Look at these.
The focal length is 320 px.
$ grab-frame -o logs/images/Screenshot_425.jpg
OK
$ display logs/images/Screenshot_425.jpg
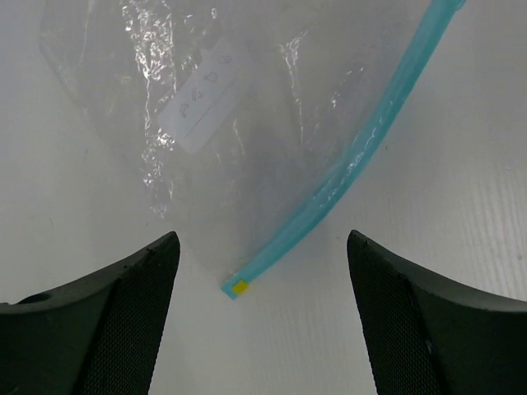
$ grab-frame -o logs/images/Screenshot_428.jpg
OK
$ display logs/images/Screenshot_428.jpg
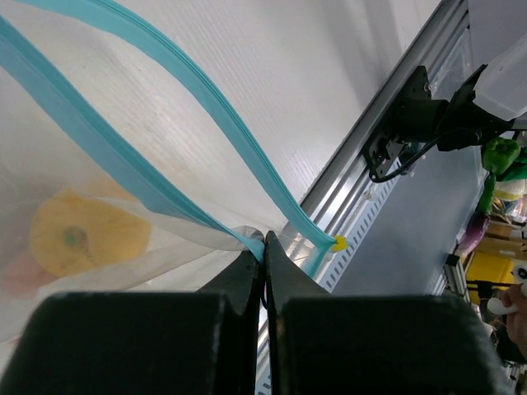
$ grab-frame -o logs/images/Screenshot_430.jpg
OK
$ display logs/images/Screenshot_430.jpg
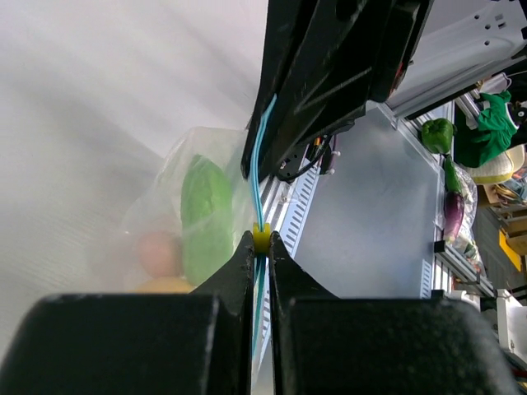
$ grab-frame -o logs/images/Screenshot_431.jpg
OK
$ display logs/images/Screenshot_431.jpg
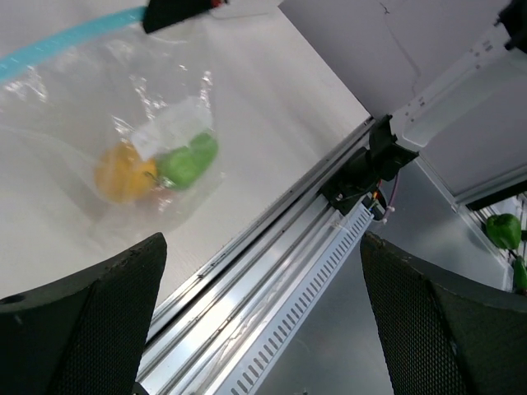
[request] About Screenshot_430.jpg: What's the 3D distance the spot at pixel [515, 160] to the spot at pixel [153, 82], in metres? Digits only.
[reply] 1.759
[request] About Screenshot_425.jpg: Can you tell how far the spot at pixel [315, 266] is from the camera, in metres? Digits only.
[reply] 0.257
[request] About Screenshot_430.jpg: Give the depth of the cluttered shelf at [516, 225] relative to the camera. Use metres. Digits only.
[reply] 3.873
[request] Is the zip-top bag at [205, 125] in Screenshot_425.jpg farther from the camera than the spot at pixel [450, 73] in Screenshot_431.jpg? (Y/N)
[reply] N.
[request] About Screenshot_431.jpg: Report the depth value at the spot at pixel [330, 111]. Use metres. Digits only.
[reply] 0.735
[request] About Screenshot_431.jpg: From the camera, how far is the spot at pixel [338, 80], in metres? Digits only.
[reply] 0.809
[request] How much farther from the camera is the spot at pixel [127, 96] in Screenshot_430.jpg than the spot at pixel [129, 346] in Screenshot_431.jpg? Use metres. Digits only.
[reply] 0.282
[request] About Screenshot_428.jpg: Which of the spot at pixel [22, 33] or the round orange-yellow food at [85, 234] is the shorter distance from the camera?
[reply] spot at pixel [22, 33]
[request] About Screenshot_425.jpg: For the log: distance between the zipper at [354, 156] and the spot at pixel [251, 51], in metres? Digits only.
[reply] 0.115
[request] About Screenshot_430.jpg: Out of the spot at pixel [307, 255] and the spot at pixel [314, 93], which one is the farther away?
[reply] spot at pixel [307, 255]
